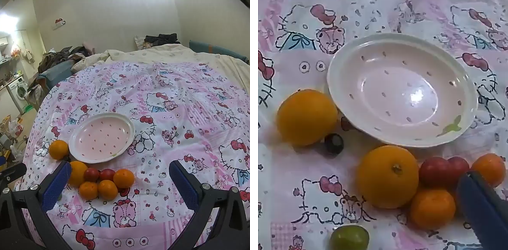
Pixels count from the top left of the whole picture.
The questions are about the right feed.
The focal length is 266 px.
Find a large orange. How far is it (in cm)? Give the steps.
Position in the image: (307, 116)
Edge pixels: (278, 134), (332, 101)
Apparent size = √((332 − 278)² + (134 − 101)²) = 63 px
Real size ≈ 6.5 cm
Distance from the camera = focal length × real size / apparent size = 266 × 6.5 / 63 = 27.4 cm
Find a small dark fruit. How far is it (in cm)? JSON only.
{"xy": [334, 142], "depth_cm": 27.4}
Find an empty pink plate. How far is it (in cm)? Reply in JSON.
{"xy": [401, 89], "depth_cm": 35.7}
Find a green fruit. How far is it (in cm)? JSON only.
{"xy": [349, 241], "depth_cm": 19.6}
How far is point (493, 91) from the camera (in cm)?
35.1
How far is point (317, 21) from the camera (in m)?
0.421
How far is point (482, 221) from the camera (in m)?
0.079
